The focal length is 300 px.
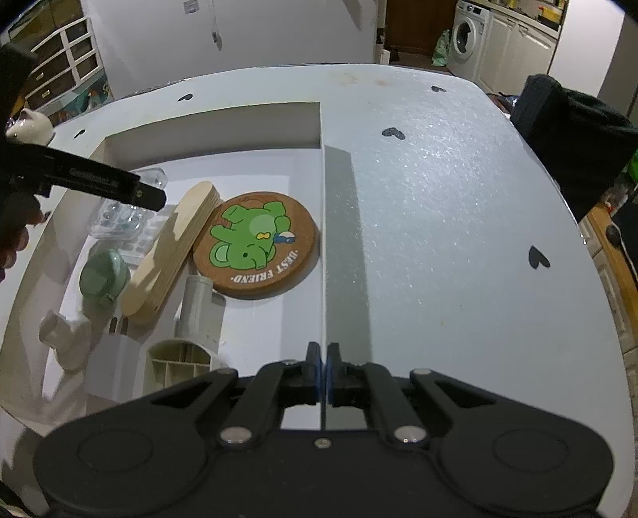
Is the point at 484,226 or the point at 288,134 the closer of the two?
the point at 484,226

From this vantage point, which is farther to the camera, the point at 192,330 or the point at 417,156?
the point at 417,156

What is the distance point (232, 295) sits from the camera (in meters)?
0.20

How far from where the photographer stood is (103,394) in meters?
0.14

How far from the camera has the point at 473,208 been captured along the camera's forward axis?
24.9cm

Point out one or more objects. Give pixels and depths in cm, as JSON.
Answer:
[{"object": "round cork coaster", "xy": [255, 243], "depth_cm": 21.6}, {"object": "grey cylinder", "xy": [199, 307], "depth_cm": 17.9}, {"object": "white plug adapter", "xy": [116, 359], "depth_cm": 15.3}, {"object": "pale wooden oval slab", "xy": [172, 251], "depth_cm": 19.7}, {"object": "mint-green round container", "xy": [102, 275], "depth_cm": 19.5}]

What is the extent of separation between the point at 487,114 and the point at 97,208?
1.782 ft

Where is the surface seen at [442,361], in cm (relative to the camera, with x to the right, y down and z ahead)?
(7.7, 5.6, 18.0)

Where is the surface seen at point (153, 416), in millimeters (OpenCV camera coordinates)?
(-40, 33, 55)

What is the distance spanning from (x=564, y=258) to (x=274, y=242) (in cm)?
27.1

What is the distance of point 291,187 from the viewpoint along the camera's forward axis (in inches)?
10.16

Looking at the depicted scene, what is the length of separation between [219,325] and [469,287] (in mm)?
183

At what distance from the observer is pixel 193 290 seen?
0.602 feet

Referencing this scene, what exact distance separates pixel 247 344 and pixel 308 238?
88mm

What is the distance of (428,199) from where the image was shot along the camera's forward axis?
25.4 centimetres

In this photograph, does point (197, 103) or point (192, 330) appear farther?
point (197, 103)

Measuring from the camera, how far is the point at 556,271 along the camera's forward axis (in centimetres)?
21.4

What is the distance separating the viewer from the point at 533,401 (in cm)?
16.0
